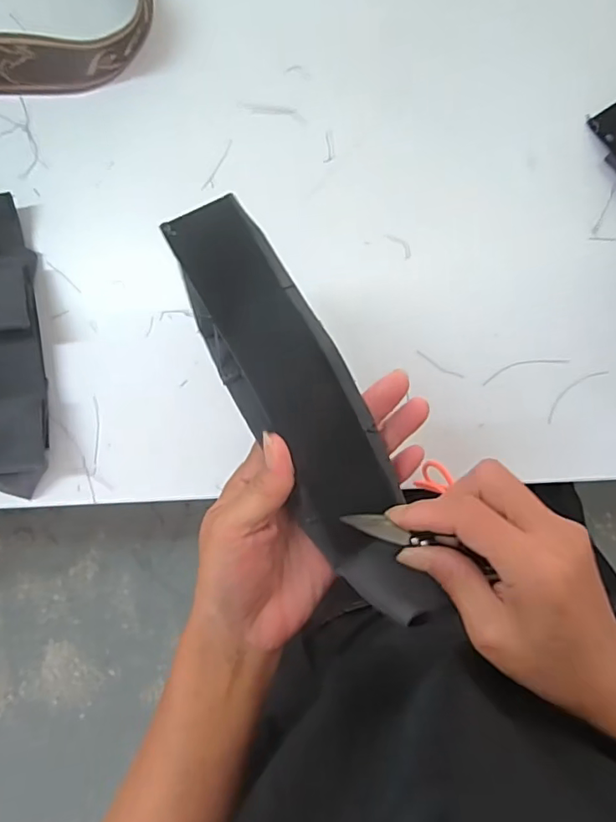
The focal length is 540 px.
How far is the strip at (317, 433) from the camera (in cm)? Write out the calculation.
Opposite edges: (200, 207), (418, 624)
True span ≈ 22.3 cm
Span in the image = √((418 − 200)² + (624 − 207)²) = 471 px
Depth = focal length × true span / span in the image = 540 × 22.3 / 471 = 25.6 cm
